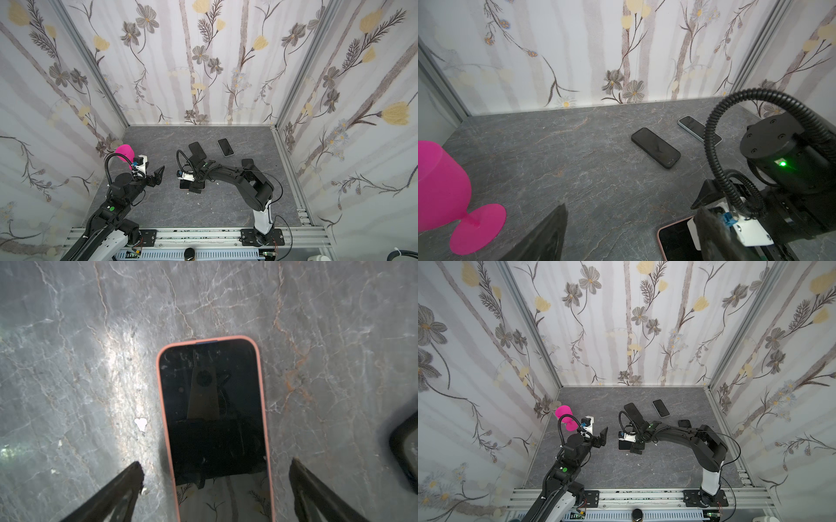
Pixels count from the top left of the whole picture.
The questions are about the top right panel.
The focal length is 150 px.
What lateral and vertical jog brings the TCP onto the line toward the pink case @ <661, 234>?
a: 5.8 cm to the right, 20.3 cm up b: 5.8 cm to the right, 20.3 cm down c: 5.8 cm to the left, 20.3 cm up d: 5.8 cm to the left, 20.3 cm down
b

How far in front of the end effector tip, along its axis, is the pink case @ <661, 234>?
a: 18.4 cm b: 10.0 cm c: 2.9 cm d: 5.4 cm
b

